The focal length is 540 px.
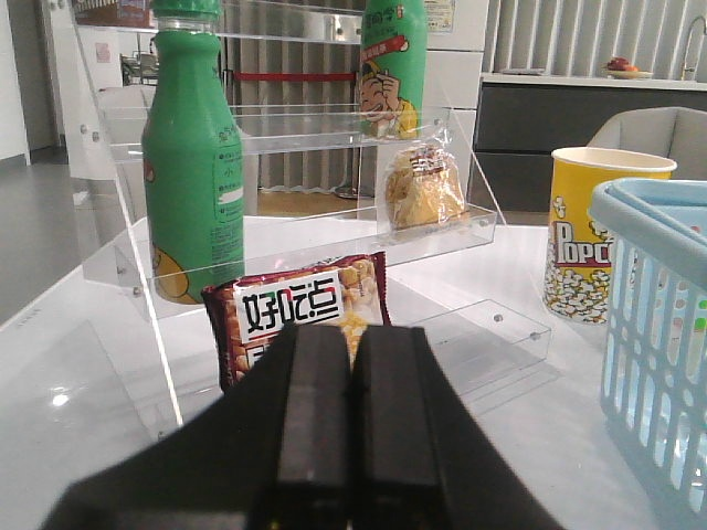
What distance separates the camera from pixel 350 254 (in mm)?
434

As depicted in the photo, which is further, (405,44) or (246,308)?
(405,44)

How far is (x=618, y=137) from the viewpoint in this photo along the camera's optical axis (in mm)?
1681

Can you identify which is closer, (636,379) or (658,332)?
(658,332)

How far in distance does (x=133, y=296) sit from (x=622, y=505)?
354 mm

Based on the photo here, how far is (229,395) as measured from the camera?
0.09m

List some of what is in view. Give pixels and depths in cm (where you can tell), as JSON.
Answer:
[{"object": "cracker packet", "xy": [297, 315]}, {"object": "green bottle", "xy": [194, 166], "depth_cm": 35.2}, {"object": "bread", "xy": [422, 188], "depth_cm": 50.7}, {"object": "popcorn cup", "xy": [597, 236], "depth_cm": 57.0}, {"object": "clear acrylic shelf", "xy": [288, 247]}]

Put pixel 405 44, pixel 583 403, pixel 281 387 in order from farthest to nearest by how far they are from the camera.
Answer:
pixel 405 44 > pixel 583 403 > pixel 281 387

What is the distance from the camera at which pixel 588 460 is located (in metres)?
0.40

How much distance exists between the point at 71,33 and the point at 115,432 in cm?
31.2

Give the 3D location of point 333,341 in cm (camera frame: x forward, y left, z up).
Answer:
(10.8, 0.4, -2.0)

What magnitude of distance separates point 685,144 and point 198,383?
1.69m

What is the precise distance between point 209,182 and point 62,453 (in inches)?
8.58

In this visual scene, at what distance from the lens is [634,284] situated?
0.37 meters

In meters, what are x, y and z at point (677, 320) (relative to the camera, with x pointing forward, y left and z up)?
(0.318, -0.188, -0.047)

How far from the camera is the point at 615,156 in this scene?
0.62 metres

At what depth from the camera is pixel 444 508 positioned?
6.6 cm

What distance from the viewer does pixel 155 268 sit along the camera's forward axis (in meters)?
0.38
